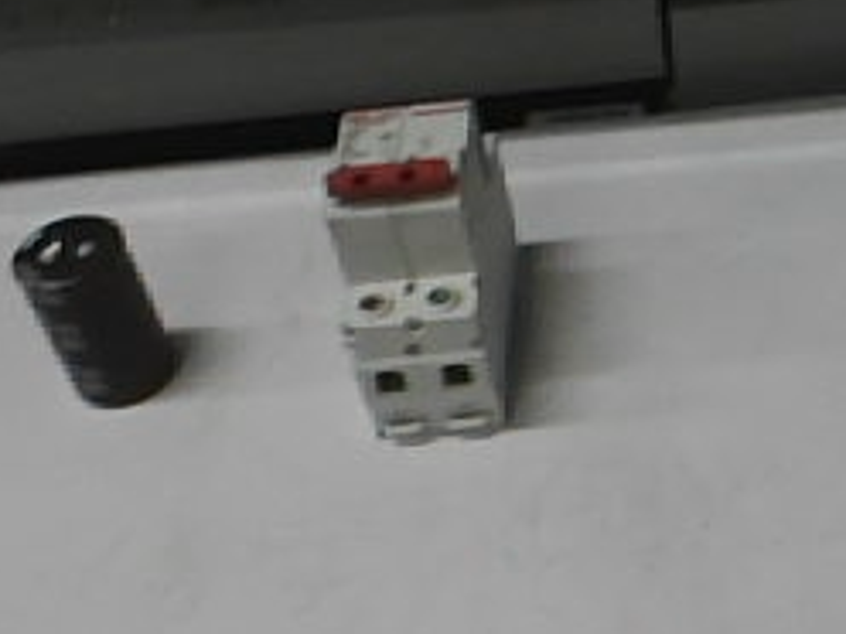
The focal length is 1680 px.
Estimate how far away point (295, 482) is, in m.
0.448
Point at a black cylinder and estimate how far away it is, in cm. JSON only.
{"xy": [86, 291], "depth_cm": 44.8}
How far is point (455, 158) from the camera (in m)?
0.421
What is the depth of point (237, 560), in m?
0.431
